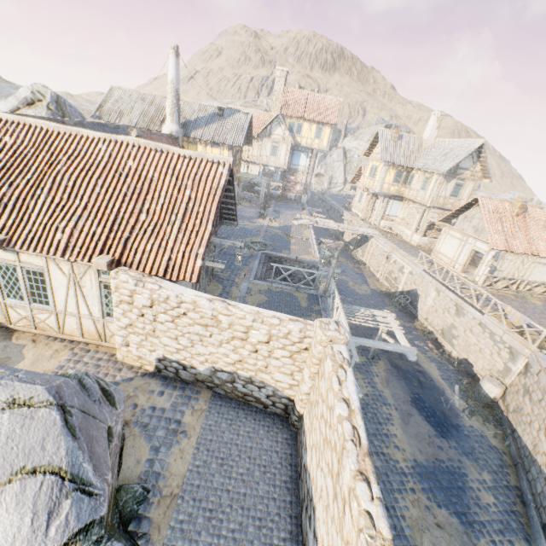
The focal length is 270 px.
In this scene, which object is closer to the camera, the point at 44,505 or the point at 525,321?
the point at 44,505

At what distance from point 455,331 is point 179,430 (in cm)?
1762

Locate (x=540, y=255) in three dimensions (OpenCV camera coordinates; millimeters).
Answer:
(18859, -1233, 19250)

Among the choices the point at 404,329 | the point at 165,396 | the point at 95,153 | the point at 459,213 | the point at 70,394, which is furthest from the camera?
the point at 459,213

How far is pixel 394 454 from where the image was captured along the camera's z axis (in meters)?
10.7

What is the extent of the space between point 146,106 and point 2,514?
30.1m

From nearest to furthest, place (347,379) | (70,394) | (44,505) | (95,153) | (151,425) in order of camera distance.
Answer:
(44,505) → (70,394) → (347,379) → (151,425) → (95,153)

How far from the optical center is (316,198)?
162 feet

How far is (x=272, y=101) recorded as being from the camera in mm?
34188

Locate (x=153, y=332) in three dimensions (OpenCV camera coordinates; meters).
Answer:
(-3.30, 1.65, 7.58)

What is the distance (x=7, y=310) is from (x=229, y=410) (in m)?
7.51

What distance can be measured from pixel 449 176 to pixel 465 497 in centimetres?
2423

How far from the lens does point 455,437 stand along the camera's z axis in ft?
39.2

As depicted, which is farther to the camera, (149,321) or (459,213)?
(459,213)

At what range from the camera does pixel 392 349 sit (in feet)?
38.9

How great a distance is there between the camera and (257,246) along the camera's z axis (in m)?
19.1

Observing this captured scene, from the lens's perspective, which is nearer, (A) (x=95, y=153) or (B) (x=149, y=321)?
(B) (x=149, y=321)

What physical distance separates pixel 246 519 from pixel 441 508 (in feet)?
26.1

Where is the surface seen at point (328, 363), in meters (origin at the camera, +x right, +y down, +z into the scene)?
(1.14, 1.86, 5.64)

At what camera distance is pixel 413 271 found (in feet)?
72.3

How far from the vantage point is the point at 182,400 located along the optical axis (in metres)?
7.53

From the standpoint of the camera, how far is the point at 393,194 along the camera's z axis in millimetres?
29734

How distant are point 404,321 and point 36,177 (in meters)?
21.7
